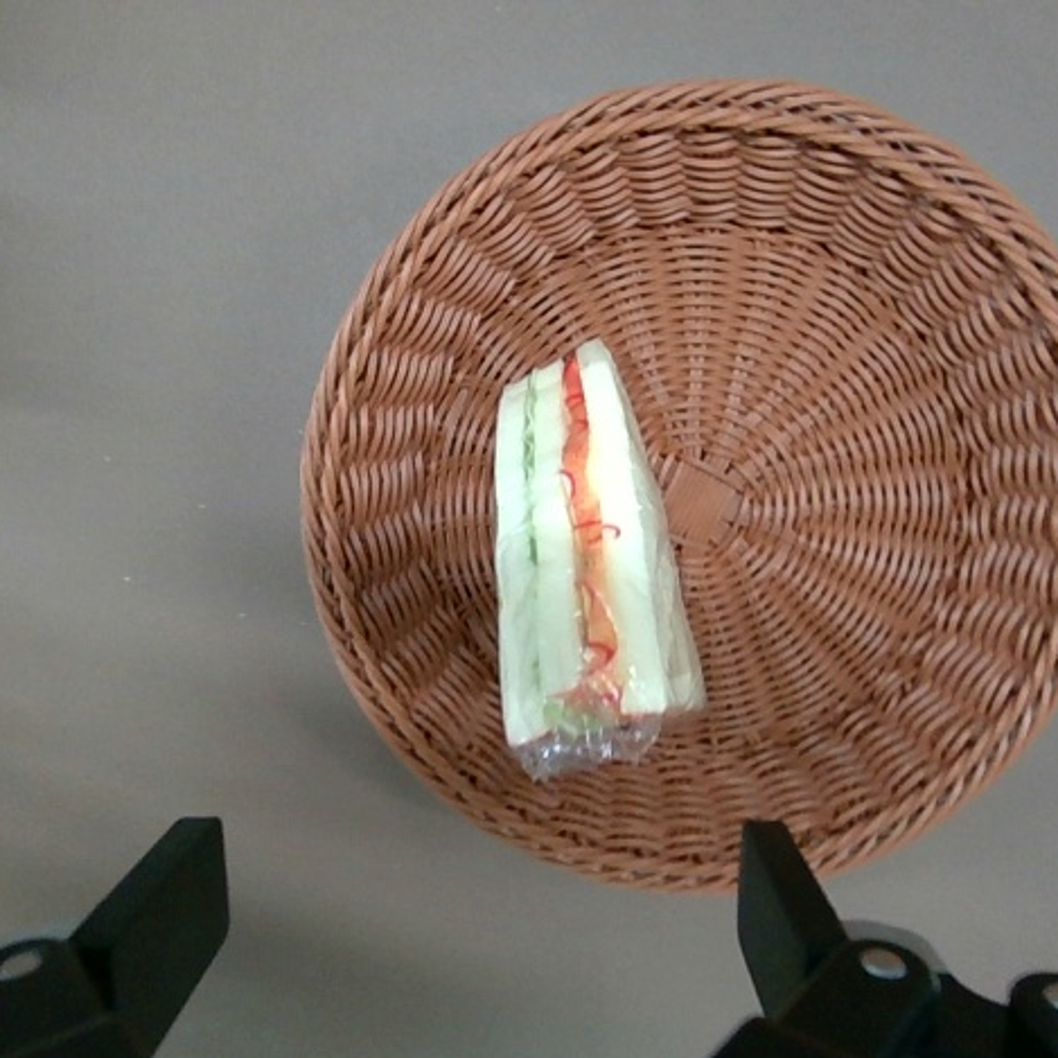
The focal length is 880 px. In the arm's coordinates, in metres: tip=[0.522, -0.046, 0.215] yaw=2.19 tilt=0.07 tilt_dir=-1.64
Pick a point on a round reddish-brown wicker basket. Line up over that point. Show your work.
Round reddish-brown wicker basket: at (856, 339)
Spot straight below the gripper: (528, 692)
Gap right in the image ≈ 0.121 m
Gap up in the image ≈ 0.111 m
Image right, in the arm's axes = (cos(yaw), sin(yaw)) = (cos(2.19), sin(2.19)) = (-0.580, 0.814)
Image up, in the arm's axes = (-sin(yaw), cos(yaw)) = (-0.814, -0.580)
Move = gap right * image right + gap up * image up = 0.121 * (-0.580, 0.814) + 0.111 * (-0.814, -0.580) = (-0.161, 0.034) m
Goal = tip + move = (0.522, -0.046) + (-0.161, 0.034) = (0.361, -0.012) m
Distance to move = sqrt((-0.161)^2 + 0.034^2) = 0.165 m
Already lined up (within 0.02 m)? 0.165 >= 0.02, so no
